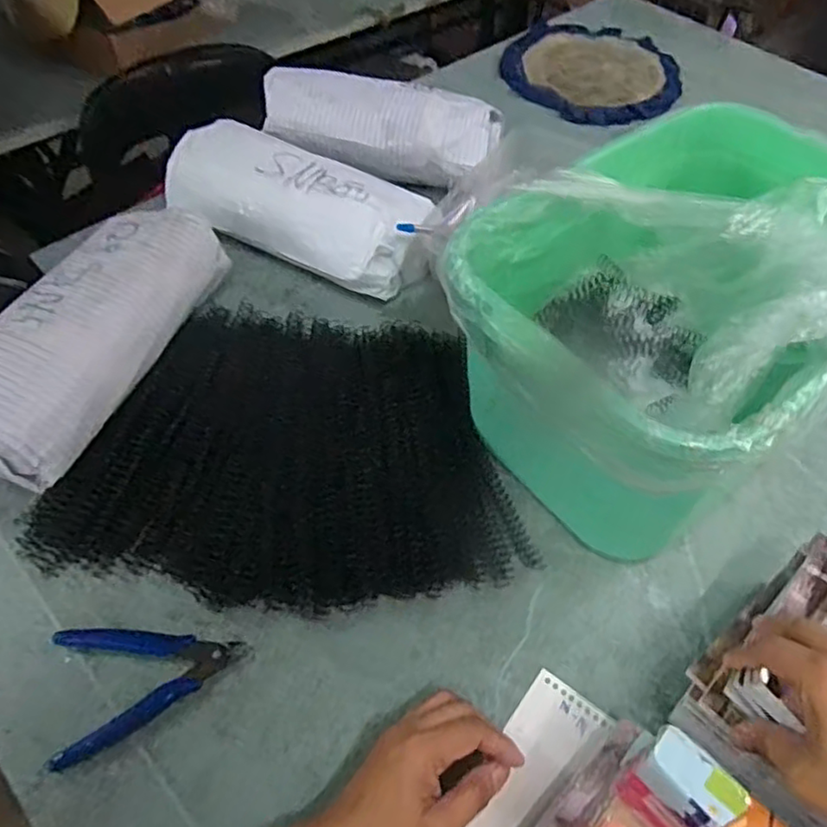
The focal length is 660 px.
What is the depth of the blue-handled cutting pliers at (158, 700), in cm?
44.1
